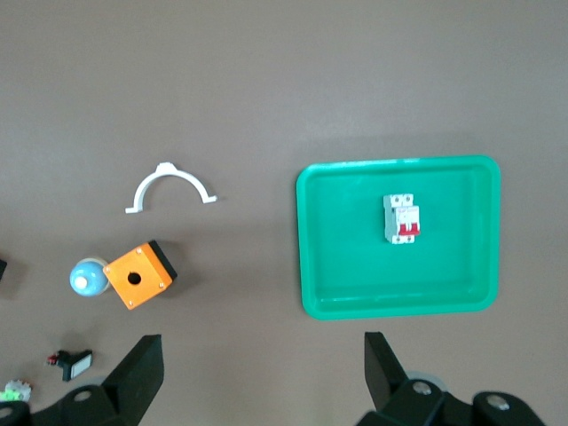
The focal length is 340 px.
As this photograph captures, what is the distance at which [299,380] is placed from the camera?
629 millimetres

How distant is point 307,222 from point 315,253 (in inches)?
2.55

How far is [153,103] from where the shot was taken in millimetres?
564

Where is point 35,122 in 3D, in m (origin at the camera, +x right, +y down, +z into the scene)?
(-0.417, -0.154, 0.566)

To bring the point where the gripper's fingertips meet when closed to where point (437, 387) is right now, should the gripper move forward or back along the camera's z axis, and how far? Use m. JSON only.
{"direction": "back", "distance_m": 0.059}

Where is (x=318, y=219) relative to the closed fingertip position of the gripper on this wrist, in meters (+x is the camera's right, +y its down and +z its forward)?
(0.066, -0.051, 0.425)

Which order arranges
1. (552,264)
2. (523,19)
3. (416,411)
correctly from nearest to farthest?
(416,411), (523,19), (552,264)

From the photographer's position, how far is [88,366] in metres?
0.608

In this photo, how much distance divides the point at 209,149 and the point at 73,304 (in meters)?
0.371

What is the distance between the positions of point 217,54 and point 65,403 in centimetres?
55.4

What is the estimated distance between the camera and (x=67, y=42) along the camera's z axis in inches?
21.67

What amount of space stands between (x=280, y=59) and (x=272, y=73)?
24 mm

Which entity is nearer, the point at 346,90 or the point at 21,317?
the point at 346,90

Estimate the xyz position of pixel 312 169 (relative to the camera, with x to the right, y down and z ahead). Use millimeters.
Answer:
(43, -73, 552)

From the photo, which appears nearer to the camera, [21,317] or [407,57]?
[407,57]

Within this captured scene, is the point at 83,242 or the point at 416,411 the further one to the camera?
the point at 83,242

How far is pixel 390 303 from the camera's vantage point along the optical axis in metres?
0.595

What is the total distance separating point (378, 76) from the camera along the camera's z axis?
22.03 inches

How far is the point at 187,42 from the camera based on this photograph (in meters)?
0.551

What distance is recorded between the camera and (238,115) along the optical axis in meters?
0.567

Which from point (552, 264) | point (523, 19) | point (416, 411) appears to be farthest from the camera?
point (552, 264)

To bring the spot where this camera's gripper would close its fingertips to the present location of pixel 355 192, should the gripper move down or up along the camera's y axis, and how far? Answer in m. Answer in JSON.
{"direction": "up", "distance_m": 0.098}

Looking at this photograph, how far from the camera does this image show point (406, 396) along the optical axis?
0.101 m

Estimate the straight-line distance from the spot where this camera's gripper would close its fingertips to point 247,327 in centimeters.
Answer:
47.6

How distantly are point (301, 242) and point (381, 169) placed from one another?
0.580ft

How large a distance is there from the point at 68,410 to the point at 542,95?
28.40 inches

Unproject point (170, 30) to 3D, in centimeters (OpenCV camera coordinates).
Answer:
(-18.6, -29.6, 54.9)
